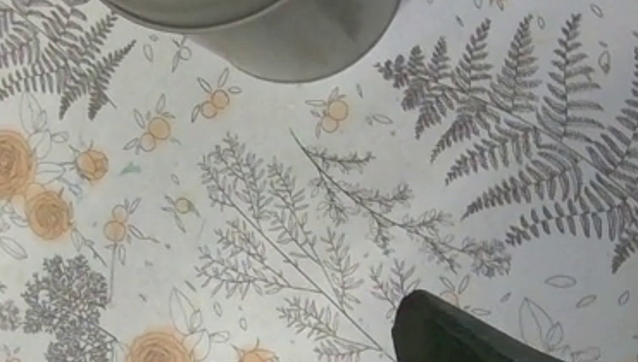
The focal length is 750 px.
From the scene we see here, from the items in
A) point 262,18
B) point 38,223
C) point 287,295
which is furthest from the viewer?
point 38,223

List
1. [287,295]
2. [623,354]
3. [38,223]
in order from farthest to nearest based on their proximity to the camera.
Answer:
[38,223], [287,295], [623,354]

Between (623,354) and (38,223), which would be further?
(38,223)

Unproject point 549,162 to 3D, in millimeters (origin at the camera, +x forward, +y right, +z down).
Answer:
(358, 101, -8)

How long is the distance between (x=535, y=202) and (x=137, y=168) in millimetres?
198

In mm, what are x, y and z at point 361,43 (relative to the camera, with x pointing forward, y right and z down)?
(354, 18, -63)

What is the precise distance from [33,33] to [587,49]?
28.3 centimetres

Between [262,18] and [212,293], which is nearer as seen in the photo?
[262,18]

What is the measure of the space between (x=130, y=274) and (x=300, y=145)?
0.380ft

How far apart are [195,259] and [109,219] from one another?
0.05 metres

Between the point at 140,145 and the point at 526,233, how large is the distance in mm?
197

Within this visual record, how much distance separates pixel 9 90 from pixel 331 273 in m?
0.21

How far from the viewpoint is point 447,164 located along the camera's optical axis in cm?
36.6

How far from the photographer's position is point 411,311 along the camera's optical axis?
14.7 cm

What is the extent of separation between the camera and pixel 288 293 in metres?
0.38

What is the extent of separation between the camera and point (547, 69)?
35.9 cm

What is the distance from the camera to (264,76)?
36.9 cm

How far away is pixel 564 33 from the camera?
358 millimetres

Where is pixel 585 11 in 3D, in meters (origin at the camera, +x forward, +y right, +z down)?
(0.356, 0.115, -0.074)

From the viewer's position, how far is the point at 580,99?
356 millimetres

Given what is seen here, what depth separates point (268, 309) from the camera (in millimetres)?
380

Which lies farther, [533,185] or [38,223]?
[38,223]

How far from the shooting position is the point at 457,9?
366mm
